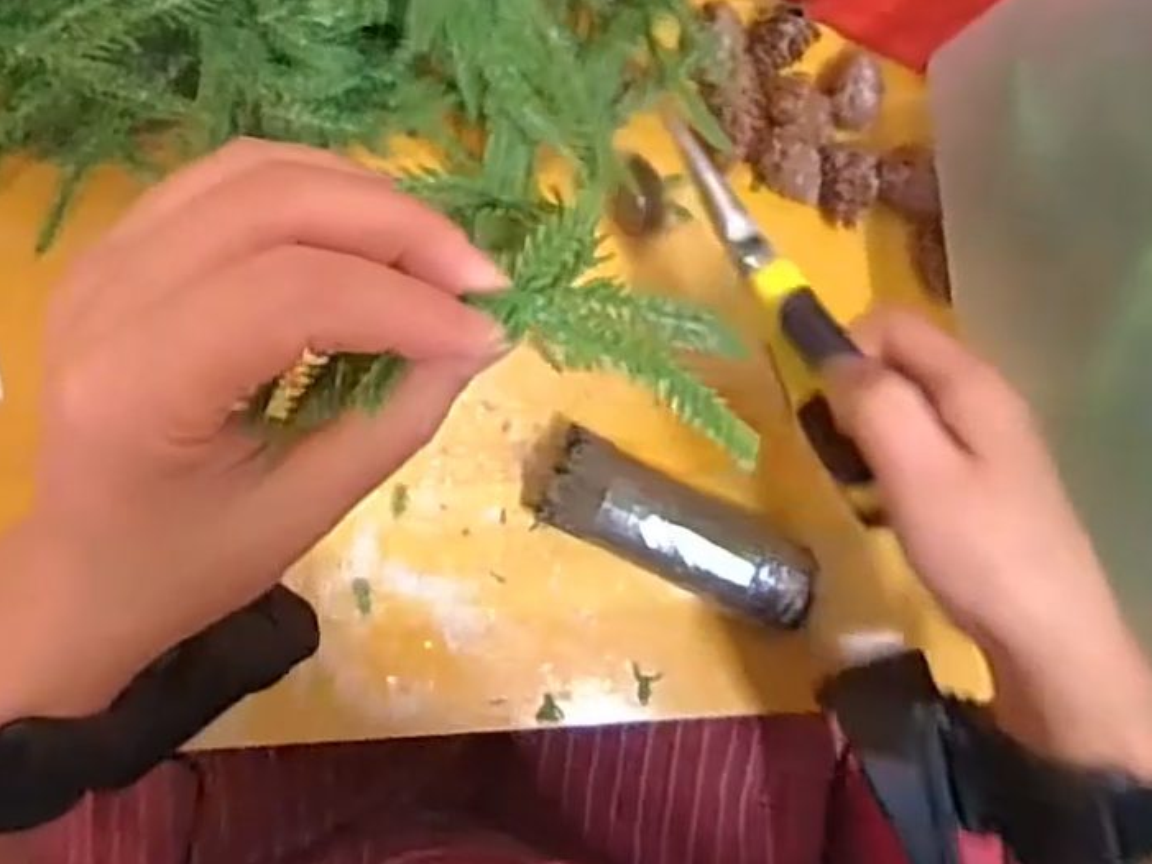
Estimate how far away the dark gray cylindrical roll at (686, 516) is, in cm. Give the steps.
Edge pixels: (528, 458), (814, 599)
Actual size ≈ 12.2 cm
Size in the image = √((814 − 528)² + (599 − 458)²) = 319 px
Focal length ≈ 1050 px
Depth = focal length × actual size / size in the image = 1050 × 12.2 / 319 = 40.2 cm
